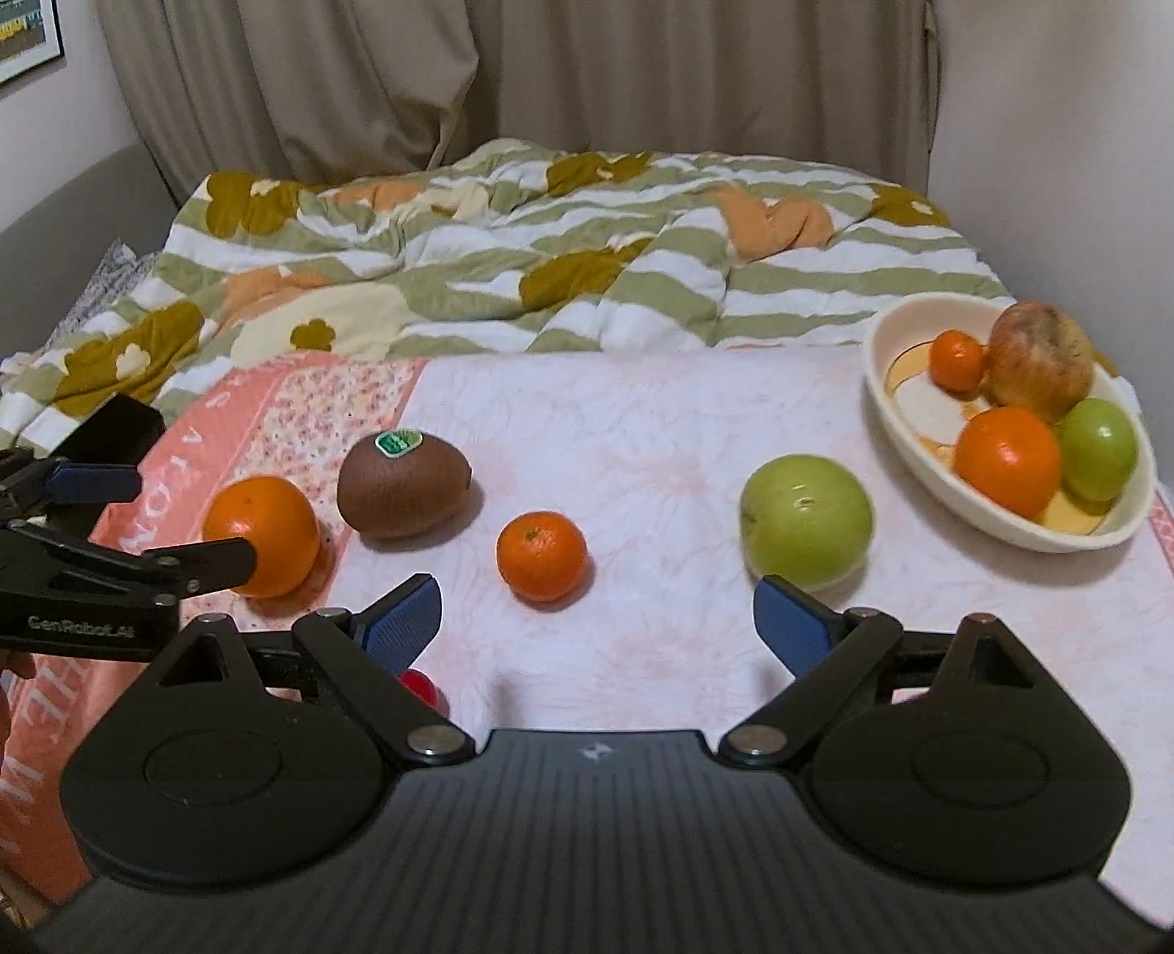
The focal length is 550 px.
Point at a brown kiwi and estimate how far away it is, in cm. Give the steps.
Position in the image: (401, 481)
Edge pixels: (404, 430), (404, 536)
Apparent span = 536 − 430 = 106 px
Physical span ≈ 4.7 cm
Distance = focal length × physical span ÷ apparent span = 550 × 4.7 ÷ 106 = 24.4 cm
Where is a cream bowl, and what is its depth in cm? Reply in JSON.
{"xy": [915, 319], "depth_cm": 29.4}
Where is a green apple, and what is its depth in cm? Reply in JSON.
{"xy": [805, 511], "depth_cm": 18.6}
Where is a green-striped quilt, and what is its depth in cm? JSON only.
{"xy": [519, 246], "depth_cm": 79.0}
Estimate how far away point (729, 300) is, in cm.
70.3
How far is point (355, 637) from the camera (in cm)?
9.1
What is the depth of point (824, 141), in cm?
118.8
